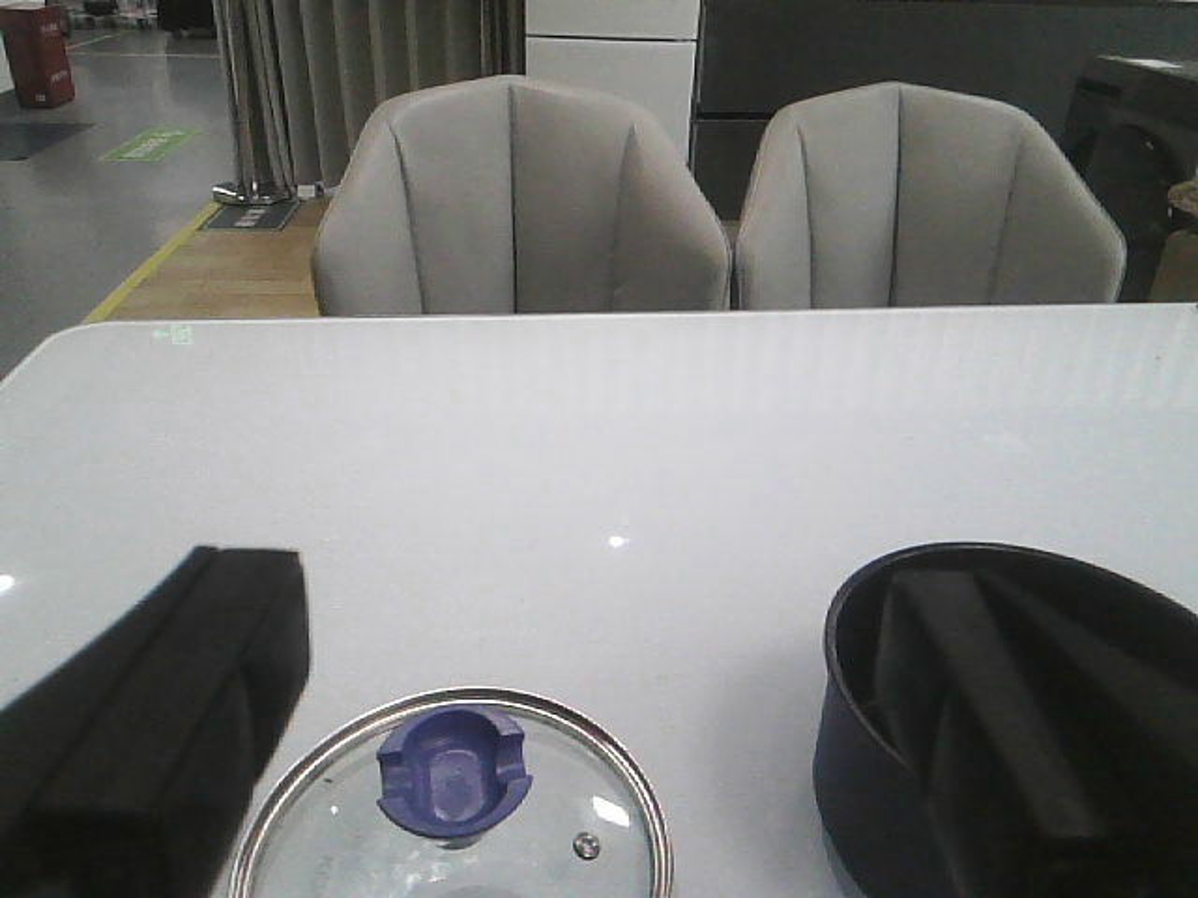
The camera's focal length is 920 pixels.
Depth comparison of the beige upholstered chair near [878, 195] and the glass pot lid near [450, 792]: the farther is the beige upholstered chair.
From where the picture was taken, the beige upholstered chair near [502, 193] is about 1.138 m away.
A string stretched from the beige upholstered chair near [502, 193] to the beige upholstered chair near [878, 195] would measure 0.484 m.
